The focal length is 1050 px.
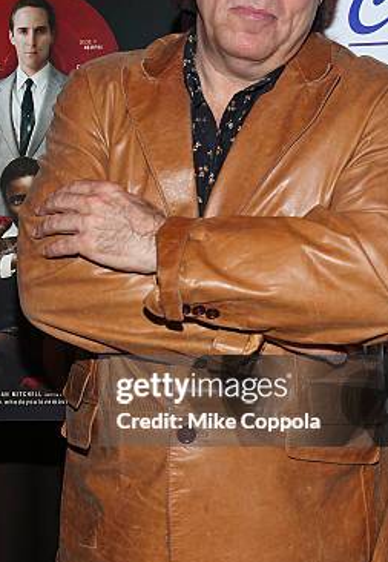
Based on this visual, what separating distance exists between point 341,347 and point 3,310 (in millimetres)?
855

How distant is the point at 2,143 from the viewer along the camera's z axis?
2.04 m

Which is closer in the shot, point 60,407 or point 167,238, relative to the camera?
point 167,238

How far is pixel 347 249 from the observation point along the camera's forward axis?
1284 mm

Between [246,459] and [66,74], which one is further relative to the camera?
[66,74]

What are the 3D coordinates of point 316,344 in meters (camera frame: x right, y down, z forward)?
(0.16, 0.08, 1.38)

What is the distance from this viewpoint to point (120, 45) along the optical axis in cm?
202

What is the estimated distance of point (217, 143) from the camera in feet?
4.75

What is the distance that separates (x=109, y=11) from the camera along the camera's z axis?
202 centimetres

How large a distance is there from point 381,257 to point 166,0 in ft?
3.06

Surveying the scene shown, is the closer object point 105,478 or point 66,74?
point 105,478

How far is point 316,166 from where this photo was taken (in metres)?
1.40

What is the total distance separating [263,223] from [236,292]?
3.7 inches

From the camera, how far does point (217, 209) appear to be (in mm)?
1388

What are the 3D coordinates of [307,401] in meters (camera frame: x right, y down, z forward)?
(0.16, 0.17, 1.46)

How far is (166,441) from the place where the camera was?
1389 millimetres

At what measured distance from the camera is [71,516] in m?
1.50

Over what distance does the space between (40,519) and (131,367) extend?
125 centimetres

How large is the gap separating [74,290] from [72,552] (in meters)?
0.39

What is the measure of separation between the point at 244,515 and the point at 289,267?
1.12ft

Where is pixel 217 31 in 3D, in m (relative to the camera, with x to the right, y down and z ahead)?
(0.03, -0.34, 1.44)
